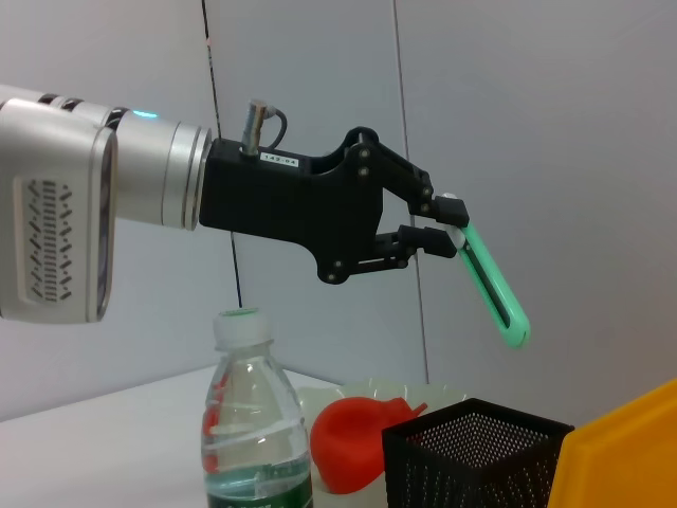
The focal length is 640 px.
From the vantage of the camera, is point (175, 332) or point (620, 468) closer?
point (620, 468)

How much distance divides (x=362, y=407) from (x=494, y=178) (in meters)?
0.230

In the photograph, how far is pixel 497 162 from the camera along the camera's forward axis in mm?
561

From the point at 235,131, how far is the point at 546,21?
52.3cm

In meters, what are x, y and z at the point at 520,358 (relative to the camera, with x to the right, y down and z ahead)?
(0.157, 0.092, 0.576)

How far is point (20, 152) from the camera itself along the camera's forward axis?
279 millimetres

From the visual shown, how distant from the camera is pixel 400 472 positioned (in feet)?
1.099

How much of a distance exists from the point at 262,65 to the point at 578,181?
0.479 meters

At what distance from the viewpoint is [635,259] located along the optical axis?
477 mm

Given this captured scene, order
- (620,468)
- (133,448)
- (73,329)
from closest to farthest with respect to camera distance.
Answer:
(620,468) < (133,448) < (73,329)

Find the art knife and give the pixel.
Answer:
(492, 287)

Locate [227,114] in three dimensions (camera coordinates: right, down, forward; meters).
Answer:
(-0.170, -0.204, 0.930)

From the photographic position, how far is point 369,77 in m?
0.677

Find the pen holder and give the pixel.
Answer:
(476, 456)

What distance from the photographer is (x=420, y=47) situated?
612 mm

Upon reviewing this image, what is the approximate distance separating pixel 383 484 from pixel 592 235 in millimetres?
250

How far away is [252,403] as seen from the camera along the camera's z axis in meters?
0.350

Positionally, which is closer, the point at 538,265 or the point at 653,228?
the point at 653,228

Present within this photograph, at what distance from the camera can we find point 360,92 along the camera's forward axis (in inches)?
27.29
